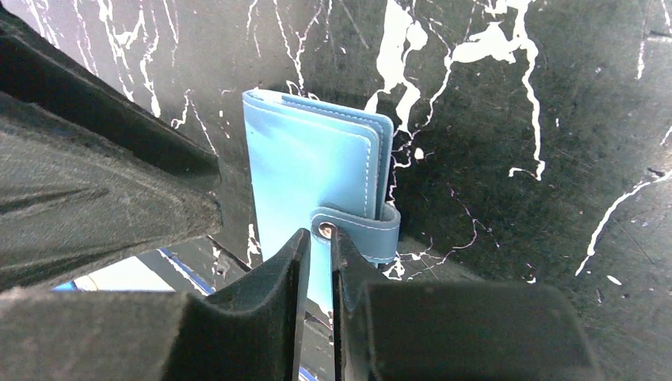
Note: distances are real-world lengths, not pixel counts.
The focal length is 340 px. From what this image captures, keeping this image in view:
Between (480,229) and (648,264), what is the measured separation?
51mm

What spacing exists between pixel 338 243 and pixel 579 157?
0.08m

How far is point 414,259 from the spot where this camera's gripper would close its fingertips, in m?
0.05

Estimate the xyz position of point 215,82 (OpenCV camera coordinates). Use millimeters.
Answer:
(-67, -62, 189)

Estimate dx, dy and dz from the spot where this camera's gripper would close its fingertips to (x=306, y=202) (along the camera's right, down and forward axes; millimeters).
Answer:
(-7, -14, 15)

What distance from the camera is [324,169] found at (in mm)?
146

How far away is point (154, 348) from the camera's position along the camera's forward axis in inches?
1.22

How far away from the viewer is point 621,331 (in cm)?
12.2

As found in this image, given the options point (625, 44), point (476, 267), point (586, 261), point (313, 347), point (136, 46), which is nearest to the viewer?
point (625, 44)

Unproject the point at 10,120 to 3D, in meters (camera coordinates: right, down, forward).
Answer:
(-0.071, -0.016, 0.074)

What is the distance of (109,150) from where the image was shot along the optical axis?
9.0 cm

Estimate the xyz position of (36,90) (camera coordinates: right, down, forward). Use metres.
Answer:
(-0.090, -0.031, 0.101)

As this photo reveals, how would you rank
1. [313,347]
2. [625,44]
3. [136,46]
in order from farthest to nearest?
[313,347], [136,46], [625,44]

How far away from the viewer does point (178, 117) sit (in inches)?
8.84

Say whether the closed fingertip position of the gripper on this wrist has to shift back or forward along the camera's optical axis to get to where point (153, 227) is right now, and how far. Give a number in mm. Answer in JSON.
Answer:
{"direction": "back", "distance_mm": 45}

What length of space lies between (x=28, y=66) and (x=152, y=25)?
0.12 m

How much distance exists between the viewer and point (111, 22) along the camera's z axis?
0.22m

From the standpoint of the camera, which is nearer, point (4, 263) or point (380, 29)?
point (4, 263)

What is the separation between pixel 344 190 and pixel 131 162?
79 mm

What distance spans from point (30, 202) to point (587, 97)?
15.4 centimetres

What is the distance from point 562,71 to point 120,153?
12.7 cm

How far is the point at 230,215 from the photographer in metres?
0.24

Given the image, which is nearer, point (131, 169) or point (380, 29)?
point (131, 169)

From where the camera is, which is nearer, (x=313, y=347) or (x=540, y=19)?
(x=540, y=19)

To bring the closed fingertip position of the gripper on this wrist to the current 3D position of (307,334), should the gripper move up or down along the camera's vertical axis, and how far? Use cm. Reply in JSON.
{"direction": "down", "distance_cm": 8.8}

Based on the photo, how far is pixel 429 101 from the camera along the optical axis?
12.6 cm

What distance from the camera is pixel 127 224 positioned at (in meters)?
0.10
